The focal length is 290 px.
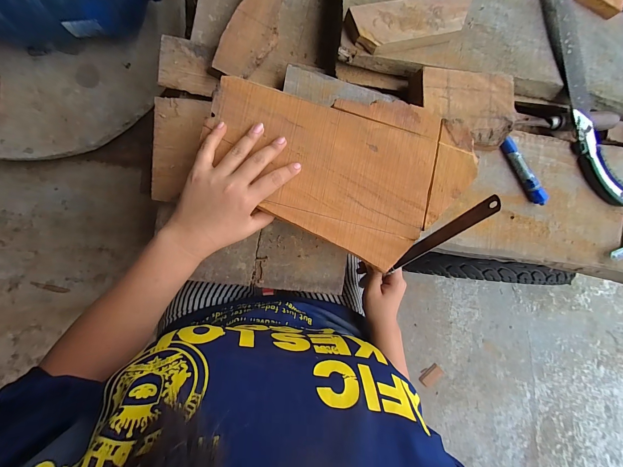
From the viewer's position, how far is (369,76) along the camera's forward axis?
44.7 centimetres

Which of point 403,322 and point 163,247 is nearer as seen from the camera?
point 163,247

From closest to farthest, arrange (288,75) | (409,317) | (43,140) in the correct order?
1. (288,75)
2. (43,140)
3. (409,317)

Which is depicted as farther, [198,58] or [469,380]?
[469,380]

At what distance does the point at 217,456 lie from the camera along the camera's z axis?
167 millimetres

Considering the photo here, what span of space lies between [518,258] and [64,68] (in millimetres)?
1380

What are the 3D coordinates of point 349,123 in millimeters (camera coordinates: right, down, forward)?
(48, -140, 369)

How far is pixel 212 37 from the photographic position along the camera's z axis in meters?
0.440

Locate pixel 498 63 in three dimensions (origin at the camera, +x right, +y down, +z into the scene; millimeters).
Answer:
(303, -276, 471)

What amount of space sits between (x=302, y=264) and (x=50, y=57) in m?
1.155

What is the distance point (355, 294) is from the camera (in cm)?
54.6

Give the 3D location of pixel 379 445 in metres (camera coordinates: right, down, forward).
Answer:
(0.049, 0.153, 0.209)

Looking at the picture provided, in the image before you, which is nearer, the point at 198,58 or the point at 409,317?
the point at 198,58

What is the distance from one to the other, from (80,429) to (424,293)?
119.2cm

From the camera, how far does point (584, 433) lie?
1.281 meters

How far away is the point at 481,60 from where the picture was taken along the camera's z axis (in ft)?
1.525

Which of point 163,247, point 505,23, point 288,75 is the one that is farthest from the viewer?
point 505,23

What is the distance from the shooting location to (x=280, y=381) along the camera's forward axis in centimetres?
22.7

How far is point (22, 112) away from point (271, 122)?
3.435 feet

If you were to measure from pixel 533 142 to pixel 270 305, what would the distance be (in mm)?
517

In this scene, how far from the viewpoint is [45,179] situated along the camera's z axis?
1002mm

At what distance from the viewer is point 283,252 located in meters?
0.450

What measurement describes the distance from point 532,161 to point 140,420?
0.627 meters
